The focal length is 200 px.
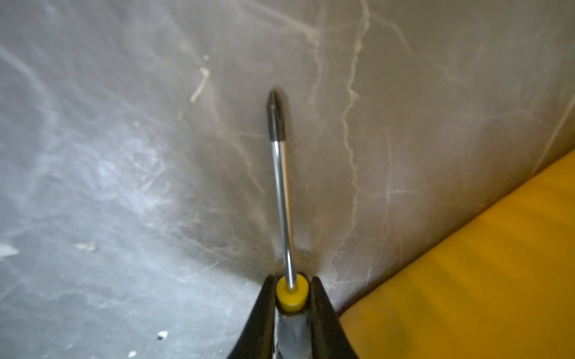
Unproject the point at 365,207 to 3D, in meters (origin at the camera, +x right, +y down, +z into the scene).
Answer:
(0.033, 0.014, 0.089)

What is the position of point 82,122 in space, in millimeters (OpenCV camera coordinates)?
(-53, -12, 51)

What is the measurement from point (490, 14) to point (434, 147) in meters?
0.04

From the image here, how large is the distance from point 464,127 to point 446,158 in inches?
0.52

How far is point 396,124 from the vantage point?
74 mm

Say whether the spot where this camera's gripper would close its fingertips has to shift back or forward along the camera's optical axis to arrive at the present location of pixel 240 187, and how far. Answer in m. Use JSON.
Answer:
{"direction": "back", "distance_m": 0.025}

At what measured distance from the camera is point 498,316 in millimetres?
80

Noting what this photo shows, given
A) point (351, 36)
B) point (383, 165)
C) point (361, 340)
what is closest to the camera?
point (351, 36)

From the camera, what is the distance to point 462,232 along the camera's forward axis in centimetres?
11.0

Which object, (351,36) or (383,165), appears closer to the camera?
(351,36)

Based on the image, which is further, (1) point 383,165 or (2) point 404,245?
(2) point 404,245

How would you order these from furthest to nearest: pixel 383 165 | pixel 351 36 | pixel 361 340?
pixel 361 340 > pixel 383 165 > pixel 351 36

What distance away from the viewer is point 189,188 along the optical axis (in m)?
0.07

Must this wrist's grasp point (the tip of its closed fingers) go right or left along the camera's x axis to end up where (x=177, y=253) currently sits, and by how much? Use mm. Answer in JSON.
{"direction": "left", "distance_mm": 42}

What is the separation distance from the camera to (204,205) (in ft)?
0.23

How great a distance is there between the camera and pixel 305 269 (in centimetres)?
9.7

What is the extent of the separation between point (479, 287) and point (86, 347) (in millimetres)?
173

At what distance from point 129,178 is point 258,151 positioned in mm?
39

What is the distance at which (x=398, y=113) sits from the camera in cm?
7.2

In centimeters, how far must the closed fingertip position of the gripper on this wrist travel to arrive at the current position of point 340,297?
3.9

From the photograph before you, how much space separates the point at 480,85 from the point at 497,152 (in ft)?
0.13

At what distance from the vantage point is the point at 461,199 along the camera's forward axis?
0.337 feet

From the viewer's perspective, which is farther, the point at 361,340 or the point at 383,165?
the point at 361,340

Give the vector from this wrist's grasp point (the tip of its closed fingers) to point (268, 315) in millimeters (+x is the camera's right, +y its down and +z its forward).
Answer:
(-8, -3, -23)

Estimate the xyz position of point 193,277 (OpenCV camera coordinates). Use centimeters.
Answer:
(-4.0, 4.0, 8.3)

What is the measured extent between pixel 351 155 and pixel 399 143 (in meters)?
0.02

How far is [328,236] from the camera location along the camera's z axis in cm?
9.1
